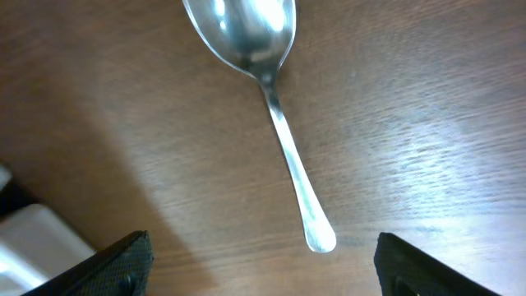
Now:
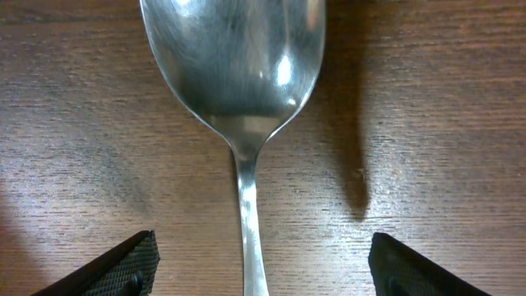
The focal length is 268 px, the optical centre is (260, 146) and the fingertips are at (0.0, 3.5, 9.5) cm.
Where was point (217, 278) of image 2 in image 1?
[276, 193]
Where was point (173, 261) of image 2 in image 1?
[240, 185]
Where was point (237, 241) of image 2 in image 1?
[282, 157]
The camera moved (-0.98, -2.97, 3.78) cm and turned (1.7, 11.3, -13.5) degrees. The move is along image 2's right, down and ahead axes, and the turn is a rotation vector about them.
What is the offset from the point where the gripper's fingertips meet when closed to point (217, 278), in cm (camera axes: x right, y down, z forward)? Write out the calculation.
Match in image 1: (276, 193)
Lens distortion: small
Corrected for the turn = (276, 193) rotated by (-1.7, -11.3, 13.5) degrees = (211, 198)
Disparity in y = 198 - 278 = -80 px
Pixels from centre = 198 - 146 = 52 px
Depth = (focal length × move down - pixels from centre × move ahead) / disparity = (268 × (-2.97) - 52 × 3.78) / (-80) = (-795.96 - 196.56) / (-80) = -992.52 / (-80) = 12.4 cm
Right of the camera = (x - centre x) × depth / focal length = (217 - 260) × 12.4 / 268 = -2.0 cm
Down from the camera = (y - centre y) × depth / focal length = (278 - 146) × 12.4 / 268 = 6.1 cm
Offset = (right, down, depth) - fingertips = (-2.0, 6.1, 12.4) - (0.0, 3.5, 9.5) = (-2.0, 2.6, 2.9) cm
Between the fingers? no
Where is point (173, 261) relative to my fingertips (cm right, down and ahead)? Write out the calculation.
Match in image 1: (240, 185)
Lens distortion: small
Corrected for the turn = (240, 185) rotated by (-1.7, -11.3, 13.5) degrees = (176, 182)
Disparity in y = 182 - 261 = -79 px
Pixels from centre = 182 - 146 = 36 px
Depth = (focal length × move down - pixels from centre × move ahead) / disparity = (268 × (-2.97) - 36 × 3.78) / (-79) = (-795.96 - 136.08) / (-79) = -932.04 / (-79) = 11.8 cm
Right of the camera = (x - centre x) × depth / focal length = (173 - 260) × 11.8 / 268 = -3.8 cm
Down from the camera = (y - centre y) × depth / focal length = (261 - 146) × 11.8 / 268 = 5.1 cm
Offset = (right, down, depth) - fingertips = (-3.8, 5.1, 11.8) - (0.0, 3.5, 9.5) = (-3.8, 1.6, 2.3) cm
Between the fingers? no
